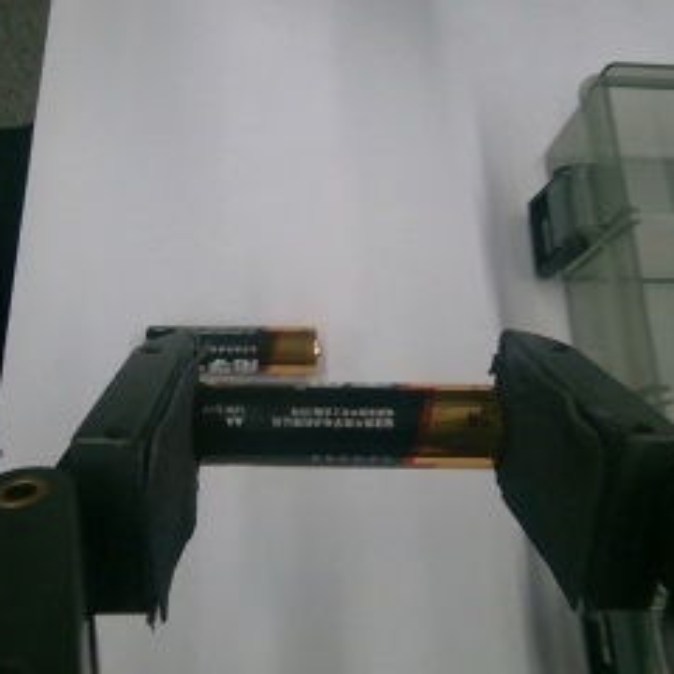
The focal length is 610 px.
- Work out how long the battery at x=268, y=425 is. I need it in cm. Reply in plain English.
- The longest side of the battery at x=268, y=425 is approximately 4.2cm.
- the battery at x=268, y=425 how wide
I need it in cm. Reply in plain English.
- Measured across, the battery at x=268, y=425 comes to 1.1cm.
